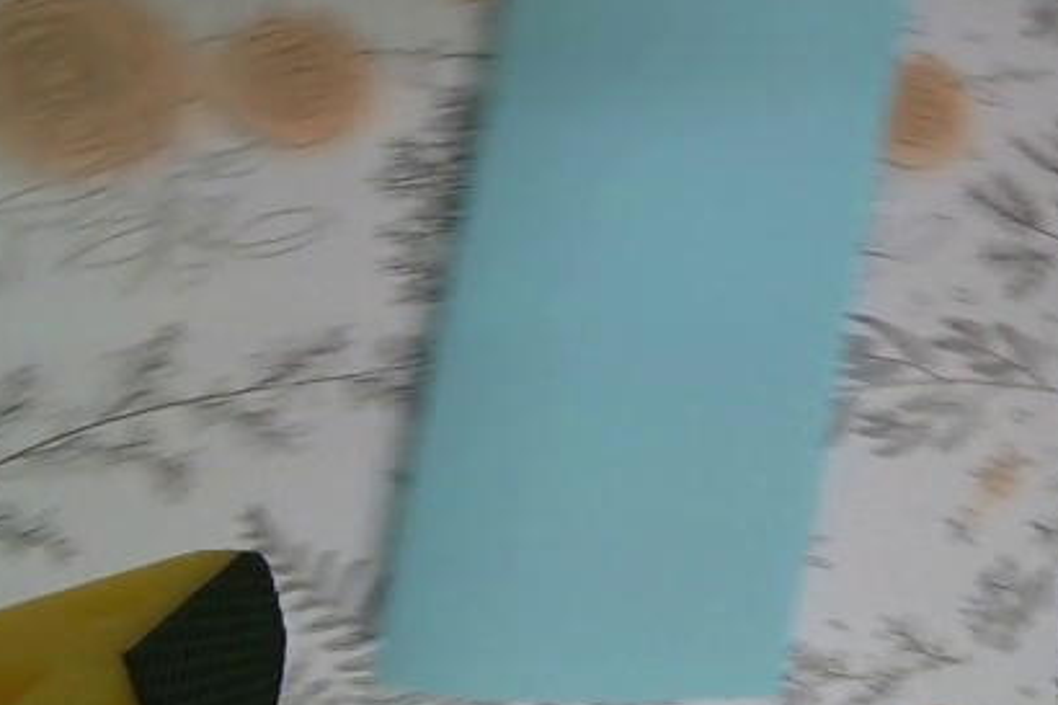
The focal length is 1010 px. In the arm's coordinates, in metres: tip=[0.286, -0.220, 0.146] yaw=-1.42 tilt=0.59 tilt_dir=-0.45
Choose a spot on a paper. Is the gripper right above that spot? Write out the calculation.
Paper: pixel (656, 246)
Going straight down, the gripper lands at: (450, 399)
Offset right in the picture ≈ 0.046 m
Offset up in the picture ≈ 0.032 m
Picture right, in the arm's axes = (cos(yaw), sin(yaw)) = (cos(-1.42), sin(-1.42)) = (0.150, -0.989)
Picture up, in the arm's axes = (-sin(yaw), cos(yaw)) = (0.989, 0.150)
Move = offset right · picture right + offset up · picture up = 0.046 · (0.150, -0.989) + 0.032 · (0.989, 0.150) = (0.039, -0.041) m
Goal = tip + move = (0.286, -0.220) + (0.039, -0.041) = (0.325, -0.261) m
Length of the move = √(0.039² + (-0.041)²) = 0.057 m
Lined up (within 0.02 m)? 0.057 ≥ 0.02, so no
